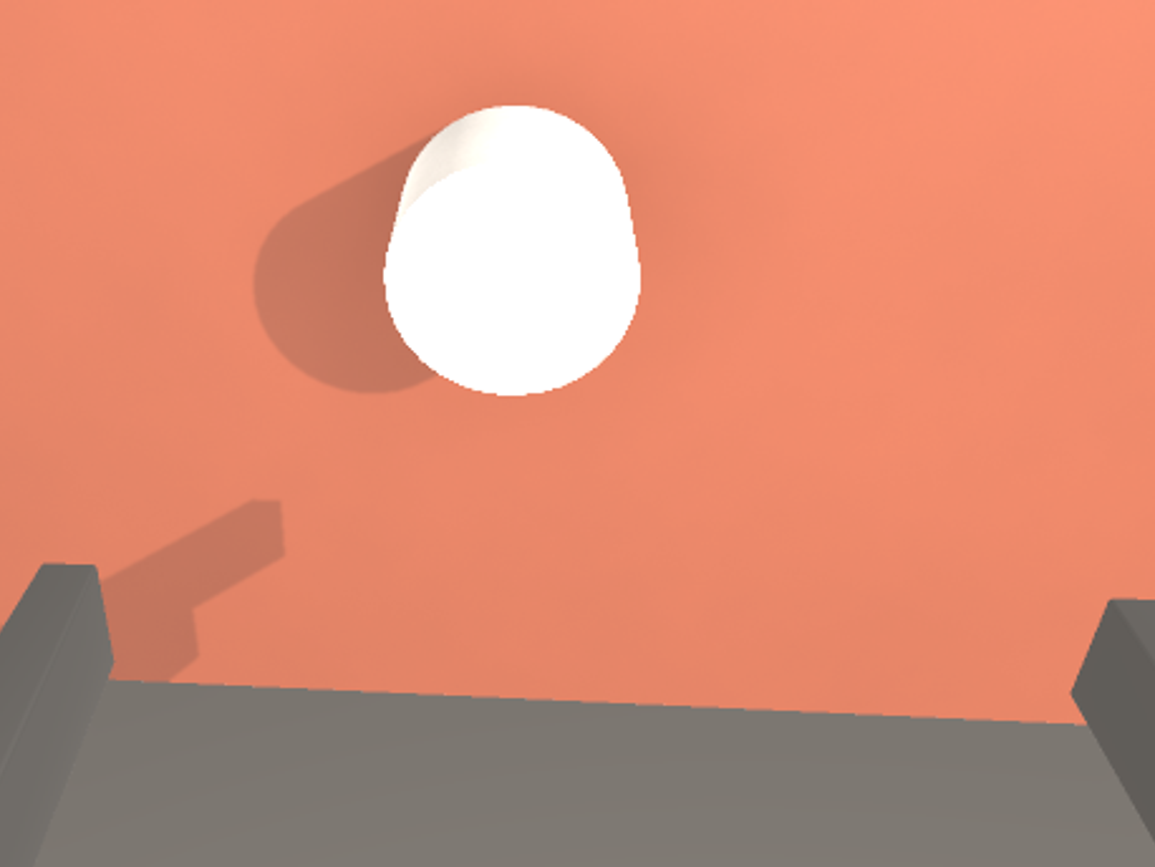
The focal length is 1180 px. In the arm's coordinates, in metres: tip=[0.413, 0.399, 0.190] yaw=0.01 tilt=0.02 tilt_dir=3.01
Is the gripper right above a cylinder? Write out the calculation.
Cylinder: pixel (513, 253)
Where the gripper would land: (573, 277)
Error right in the image ≈ -0.011 m
Error up in the image ≈ 0.004 m
Image right, in the arm's axes = (cos(yaw), sin(yaw)) = (cos(0.01), sin(0.01)) = (1.000, 0.010)
Image up, in the arm's axes = (-sin(yaw), cos(yaw)) = (-0.010, 1.000)
Move = error right * image right + error up * image up = -0.011 * (1.000, 0.010) + 0.004 * (-0.010, 1.000) = (-0.011, 0.004) m
Target = tip + move = (0.413, 0.399) + (-0.011, 0.004) = (0.402, 0.403) m
Length of the move = sqrt((-0.011)^2 + 0.004^2) = 0.012 m
Lined up (within 0.02 m)? 0.012 < 0.02, so yes
